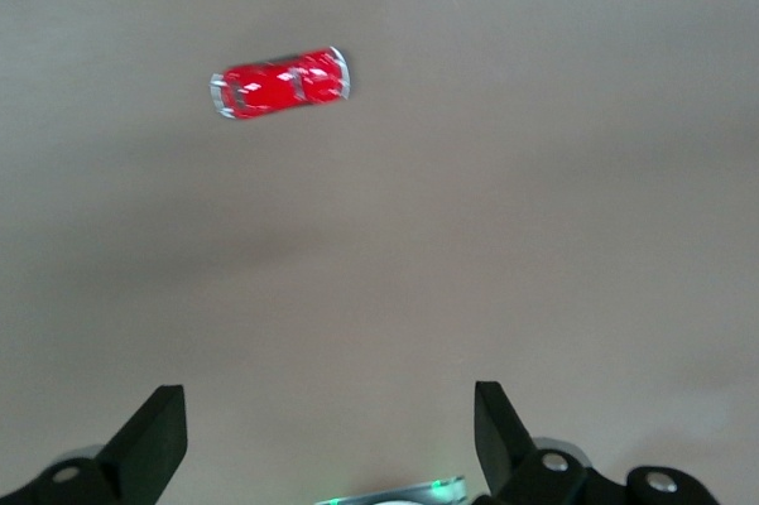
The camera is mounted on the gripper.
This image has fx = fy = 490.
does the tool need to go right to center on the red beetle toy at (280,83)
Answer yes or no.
No

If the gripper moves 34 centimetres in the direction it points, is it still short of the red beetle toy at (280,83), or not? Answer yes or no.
No

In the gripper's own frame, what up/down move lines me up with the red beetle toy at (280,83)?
Up 14.5 centimetres

